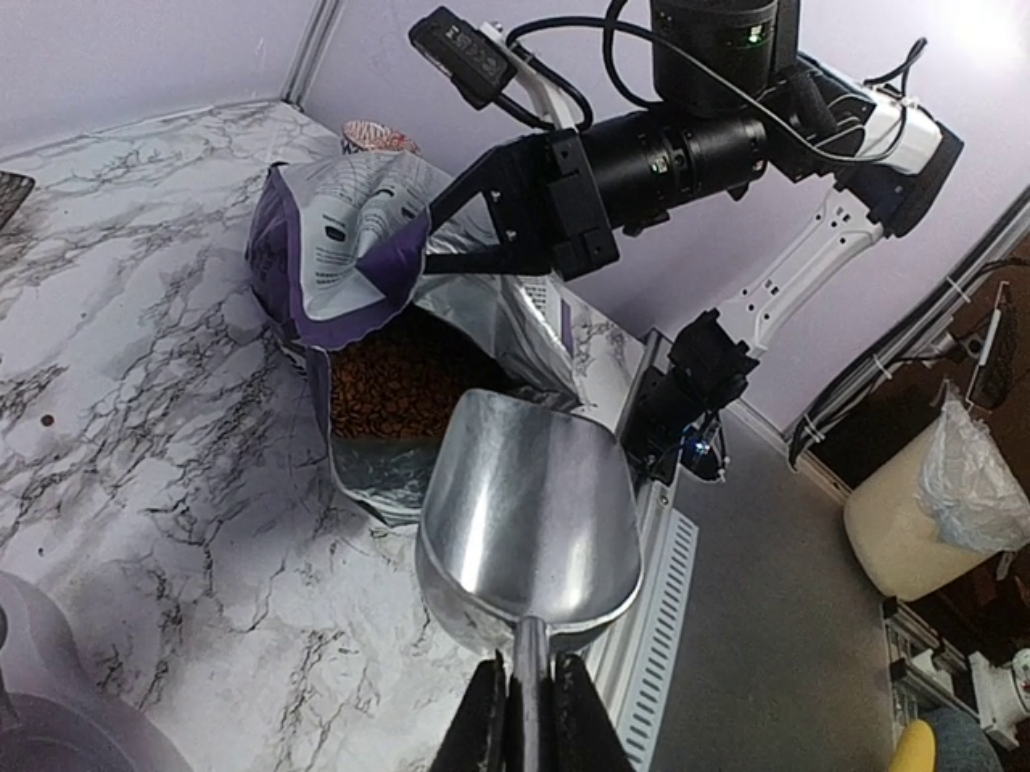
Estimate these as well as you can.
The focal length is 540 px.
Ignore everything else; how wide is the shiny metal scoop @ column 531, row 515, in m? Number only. 0.060
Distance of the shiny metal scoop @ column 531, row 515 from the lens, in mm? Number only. 141
